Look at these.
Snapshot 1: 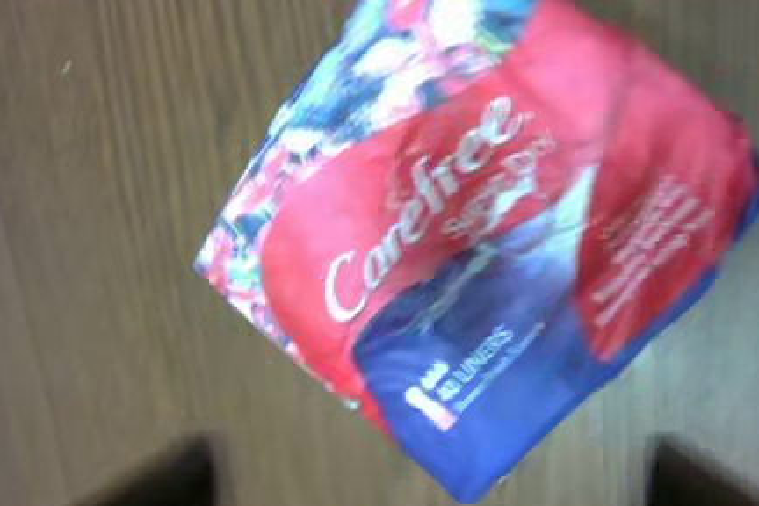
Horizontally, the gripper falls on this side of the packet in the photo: left
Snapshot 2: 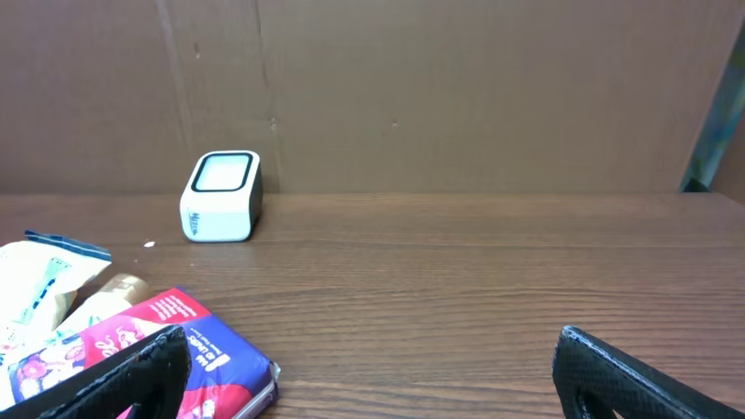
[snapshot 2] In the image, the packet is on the left.
